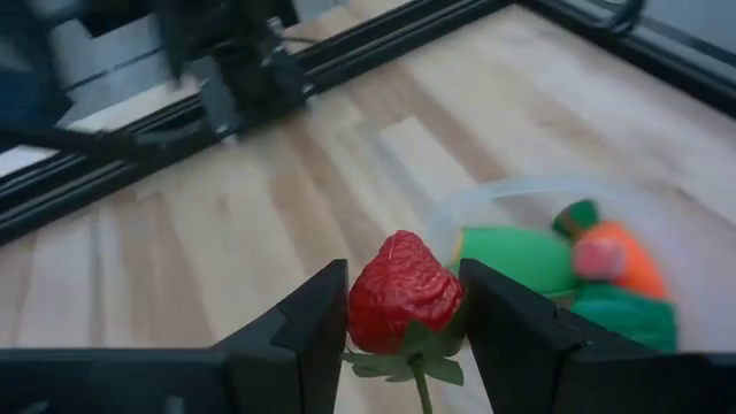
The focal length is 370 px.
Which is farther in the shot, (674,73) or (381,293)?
(674,73)

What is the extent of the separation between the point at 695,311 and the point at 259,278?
0.33 metres

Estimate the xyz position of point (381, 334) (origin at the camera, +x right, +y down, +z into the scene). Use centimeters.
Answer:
(0.3, 3.0, 8.9)

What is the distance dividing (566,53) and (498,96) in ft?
0.34

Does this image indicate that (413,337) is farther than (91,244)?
No

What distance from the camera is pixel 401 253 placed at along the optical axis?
100mm

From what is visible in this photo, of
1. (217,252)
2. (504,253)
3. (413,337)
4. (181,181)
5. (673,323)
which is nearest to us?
(413,337)

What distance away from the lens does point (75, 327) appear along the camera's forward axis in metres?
0.33

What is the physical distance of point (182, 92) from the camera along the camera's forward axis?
514mm

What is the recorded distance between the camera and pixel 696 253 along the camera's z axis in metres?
0.28

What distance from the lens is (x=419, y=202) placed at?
13.59 inches

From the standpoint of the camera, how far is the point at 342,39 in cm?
48.9

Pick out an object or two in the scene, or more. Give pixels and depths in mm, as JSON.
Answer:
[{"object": "red strawberry", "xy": [403, 292], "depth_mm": 89}]

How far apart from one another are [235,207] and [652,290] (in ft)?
1.15

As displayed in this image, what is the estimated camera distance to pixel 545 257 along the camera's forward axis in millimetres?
246

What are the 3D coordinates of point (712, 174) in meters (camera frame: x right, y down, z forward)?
(0.286, -0.030, 0.310)

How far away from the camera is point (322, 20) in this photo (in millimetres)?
565

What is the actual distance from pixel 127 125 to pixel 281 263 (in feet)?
1.06
